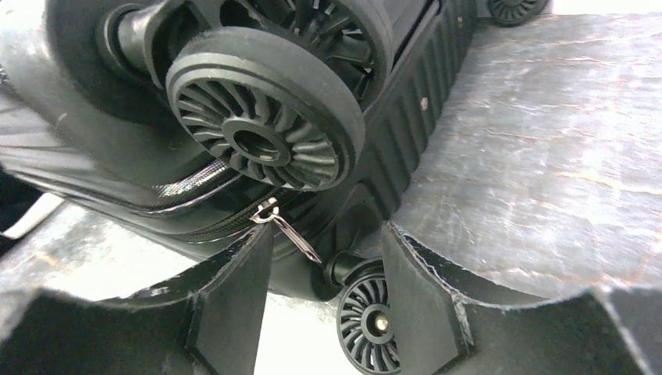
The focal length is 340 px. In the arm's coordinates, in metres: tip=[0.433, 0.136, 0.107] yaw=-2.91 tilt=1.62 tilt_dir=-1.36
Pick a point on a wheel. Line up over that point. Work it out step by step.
Wheel: pixel (265, 107)
Going straight down, the gripper lands at: (325, 226)
Offset right in the picture ≈ 0.013 m, after correcting for the viewing angle (in raw pixels, the point is left of the landing spot)
Offset up in the picture ≈ -0.012 m, after correcting for the viewing angle (in raw pixels, the point is above the landing spot)
Picture right, in the arm's axes = (cos(yaw), sin(yaw)) = (cos(-2.91), sin(-2.91)) = (-0.973, -0.230)
Picture up, in the arm's axes = (-sin(yaw), cos(yaw)) = (0.230, -0.973)
Move = offset right × picture right + offset up × picture up = 0.013 × (-0.973, -0.230) + (-0.012) × (0.230, -0.973) = (-0.015, 0.009) m
Target = tip + move = (0.433, 0.136) + (-0.015, 0.009) = (0.418, 0.145) m
Length of the move = √((-0.015)² + 0.009²) = 0.017 m
Lined up before moving (within 0.02 m)? 0.017 < 0.02, so yes
